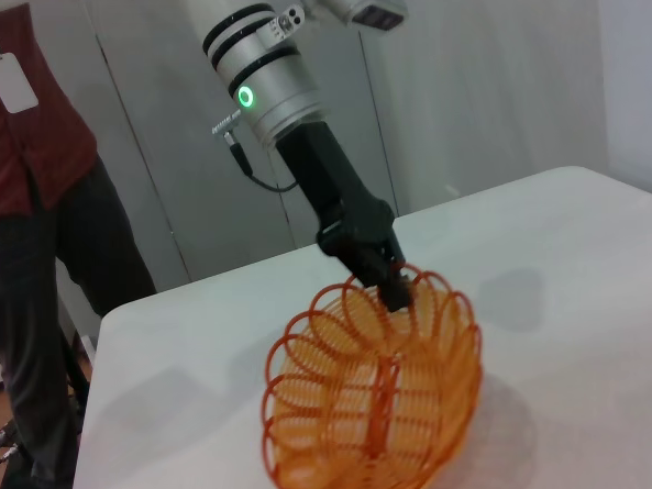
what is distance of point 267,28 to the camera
0.43 m or so.
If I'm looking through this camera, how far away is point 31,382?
1.34 m from the camera.
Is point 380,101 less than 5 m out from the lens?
Yep
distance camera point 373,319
It's 0.47 m away.
